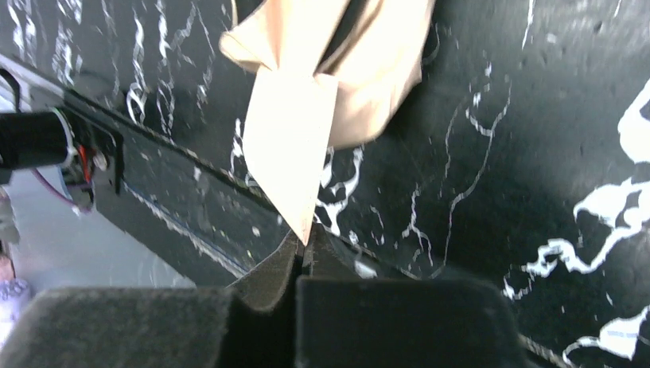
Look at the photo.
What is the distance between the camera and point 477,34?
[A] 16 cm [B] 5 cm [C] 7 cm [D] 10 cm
[A]

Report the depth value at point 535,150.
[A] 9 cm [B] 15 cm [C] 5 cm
[B]

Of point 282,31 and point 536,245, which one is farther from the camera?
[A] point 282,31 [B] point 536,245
[B]

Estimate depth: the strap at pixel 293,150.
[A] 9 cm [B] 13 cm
[B]

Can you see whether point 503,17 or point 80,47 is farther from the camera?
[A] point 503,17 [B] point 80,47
[B]

